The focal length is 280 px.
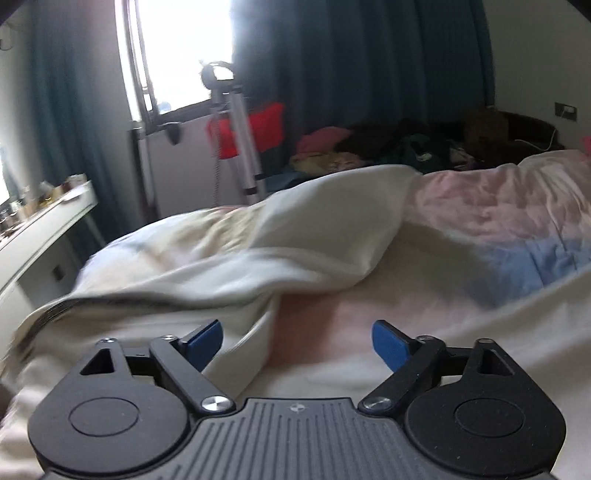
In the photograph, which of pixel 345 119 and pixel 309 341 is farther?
pixel 345 119

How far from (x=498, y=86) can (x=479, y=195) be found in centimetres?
170.9

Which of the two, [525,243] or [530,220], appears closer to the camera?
[525,243]

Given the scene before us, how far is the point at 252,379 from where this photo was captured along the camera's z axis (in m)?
0.221

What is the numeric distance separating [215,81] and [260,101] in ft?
1.721

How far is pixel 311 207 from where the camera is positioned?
0.321 meters

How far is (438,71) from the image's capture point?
1265 mm

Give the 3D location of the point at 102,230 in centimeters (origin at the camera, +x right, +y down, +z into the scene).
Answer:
(-125.6, -17.0, 144.9)

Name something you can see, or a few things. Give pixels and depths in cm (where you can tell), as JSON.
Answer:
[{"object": "dark printed band", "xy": [111, 305]}, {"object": "bright window", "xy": [177, 55]}, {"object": "metal stand", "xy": [240, 122], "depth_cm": 96.4}]

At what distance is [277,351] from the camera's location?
0.259 metres

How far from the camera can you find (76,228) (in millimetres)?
1353

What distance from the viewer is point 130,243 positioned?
0.478m

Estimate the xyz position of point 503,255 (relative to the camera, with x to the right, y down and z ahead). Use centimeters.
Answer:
(27.3, -0.2, 29.0)

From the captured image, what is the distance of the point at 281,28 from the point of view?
44.35 inches

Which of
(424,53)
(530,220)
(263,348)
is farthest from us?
(424,53)

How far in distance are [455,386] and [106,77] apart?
81.36 inches

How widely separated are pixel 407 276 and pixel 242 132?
0.906 m

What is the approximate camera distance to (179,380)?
0.069m
